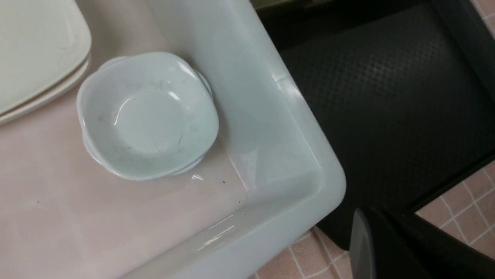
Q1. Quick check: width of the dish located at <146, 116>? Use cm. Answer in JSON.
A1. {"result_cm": 12.9}

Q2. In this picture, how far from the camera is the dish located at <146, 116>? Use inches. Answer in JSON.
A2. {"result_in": 14.7}

